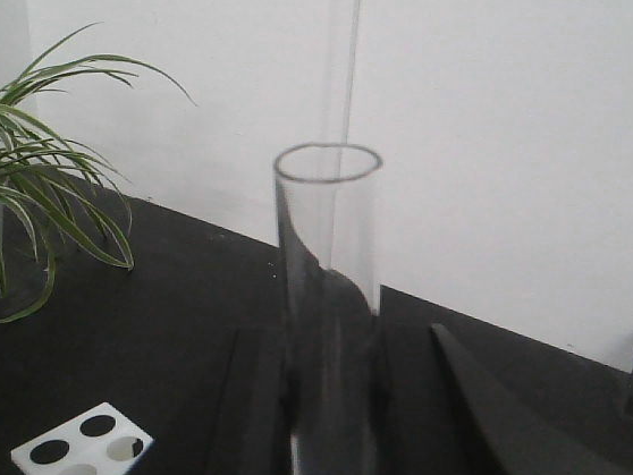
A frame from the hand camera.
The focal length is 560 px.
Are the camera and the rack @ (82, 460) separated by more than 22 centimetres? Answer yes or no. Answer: yes
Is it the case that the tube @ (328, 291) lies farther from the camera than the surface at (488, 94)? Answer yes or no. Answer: no
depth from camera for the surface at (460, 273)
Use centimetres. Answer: approx. 76.2 centimetres
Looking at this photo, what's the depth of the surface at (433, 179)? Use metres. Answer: approx. 0.741 metres
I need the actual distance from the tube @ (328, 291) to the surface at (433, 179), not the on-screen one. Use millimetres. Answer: approx. 666 millimetres
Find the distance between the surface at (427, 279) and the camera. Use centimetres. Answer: approx. 79.4 centimetres
